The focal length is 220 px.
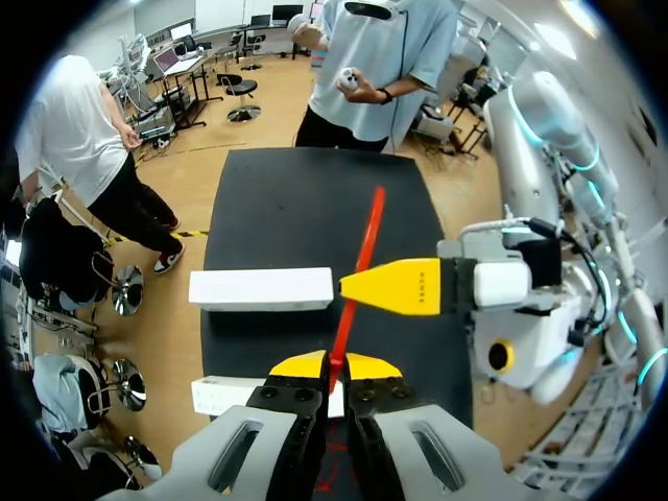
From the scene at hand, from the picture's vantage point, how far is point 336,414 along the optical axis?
31.3cm

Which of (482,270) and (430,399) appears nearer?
(482,270)

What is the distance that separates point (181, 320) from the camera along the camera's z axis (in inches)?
41.49

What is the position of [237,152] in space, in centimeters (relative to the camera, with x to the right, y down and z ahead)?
(-34.1, -35.2, 63.1)

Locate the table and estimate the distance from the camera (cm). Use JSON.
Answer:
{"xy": [303, 209], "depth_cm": 58.7}

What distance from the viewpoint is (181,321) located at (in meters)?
1.050

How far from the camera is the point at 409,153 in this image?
198.1cm

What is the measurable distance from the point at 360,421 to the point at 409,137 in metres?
2.602

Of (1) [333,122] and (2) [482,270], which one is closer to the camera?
(2) [482,270]

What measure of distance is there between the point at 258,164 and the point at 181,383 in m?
1.276

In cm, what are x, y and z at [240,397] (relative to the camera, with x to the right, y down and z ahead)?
(-16.7, 23.8, 29.5)

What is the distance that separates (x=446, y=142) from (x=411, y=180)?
214.9cm

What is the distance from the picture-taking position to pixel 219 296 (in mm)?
355

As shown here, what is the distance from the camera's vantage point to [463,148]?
2254mm

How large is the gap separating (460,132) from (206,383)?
3.509m

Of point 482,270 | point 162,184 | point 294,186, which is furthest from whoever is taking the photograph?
point 162,184

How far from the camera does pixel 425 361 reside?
48.3 centimetres

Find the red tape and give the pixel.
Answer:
[370, 238]

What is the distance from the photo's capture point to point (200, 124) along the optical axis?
169.6 cm
